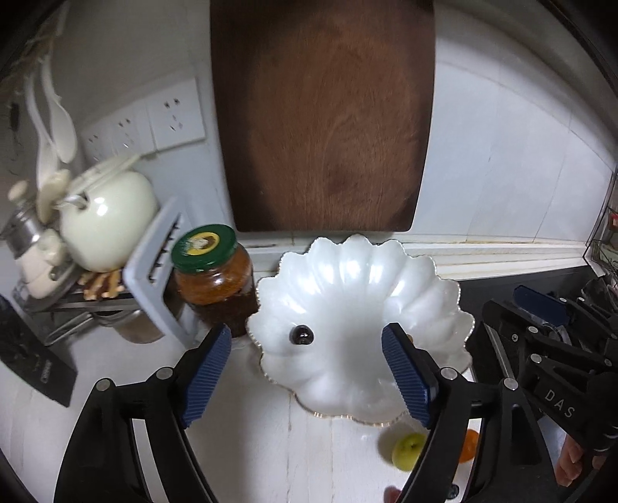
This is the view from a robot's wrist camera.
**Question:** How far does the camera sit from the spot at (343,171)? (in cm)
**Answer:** 28.6 cm

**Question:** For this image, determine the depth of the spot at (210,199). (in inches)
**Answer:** 13.5 in

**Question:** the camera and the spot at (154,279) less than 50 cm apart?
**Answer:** yep

